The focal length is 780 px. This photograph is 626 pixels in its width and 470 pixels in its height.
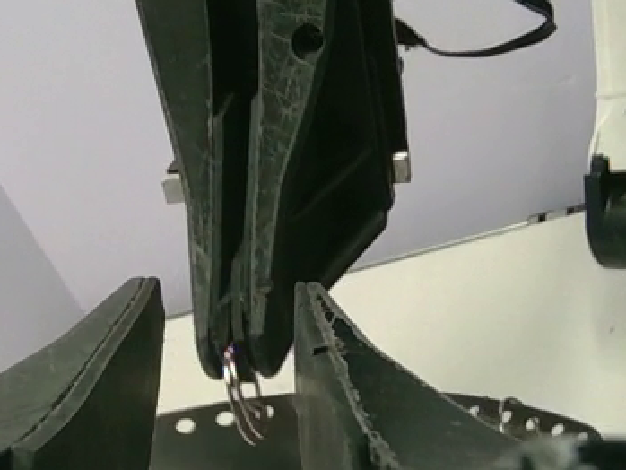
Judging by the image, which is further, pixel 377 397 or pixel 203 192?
pixel 203 192

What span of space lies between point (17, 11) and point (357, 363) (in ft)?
3.035

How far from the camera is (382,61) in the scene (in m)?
0.221

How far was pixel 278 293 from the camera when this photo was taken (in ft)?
0.597

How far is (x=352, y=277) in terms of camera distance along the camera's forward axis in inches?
34.58

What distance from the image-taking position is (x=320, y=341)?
4.36 inches

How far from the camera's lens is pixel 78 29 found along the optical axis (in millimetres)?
895

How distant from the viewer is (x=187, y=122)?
196 mm

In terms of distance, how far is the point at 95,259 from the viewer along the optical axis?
3.514 ft

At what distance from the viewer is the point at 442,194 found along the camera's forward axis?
2.936 ft

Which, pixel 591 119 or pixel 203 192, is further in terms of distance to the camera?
pixel 591 119

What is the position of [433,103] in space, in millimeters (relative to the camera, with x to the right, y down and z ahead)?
(127, -142, 844)

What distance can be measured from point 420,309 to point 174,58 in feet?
1.952

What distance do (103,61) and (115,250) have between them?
0.891ft

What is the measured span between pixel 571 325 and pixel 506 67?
293 millimetres

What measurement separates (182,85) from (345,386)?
125mm

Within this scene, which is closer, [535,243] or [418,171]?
[535,243]

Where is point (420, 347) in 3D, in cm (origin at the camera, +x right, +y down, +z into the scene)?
(9.5, 10.1, 71.5)

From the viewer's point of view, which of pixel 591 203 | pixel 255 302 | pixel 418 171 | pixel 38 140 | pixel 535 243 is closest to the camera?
pixel 255 302

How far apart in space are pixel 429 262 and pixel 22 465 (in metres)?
0.785

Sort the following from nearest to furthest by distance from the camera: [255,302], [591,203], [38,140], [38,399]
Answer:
[38,399] → [255,302] → [591,203] → [38,140]

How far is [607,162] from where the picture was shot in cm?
50.4

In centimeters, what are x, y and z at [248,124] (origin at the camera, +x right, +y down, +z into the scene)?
(-1.8, -2.9, 20.5)
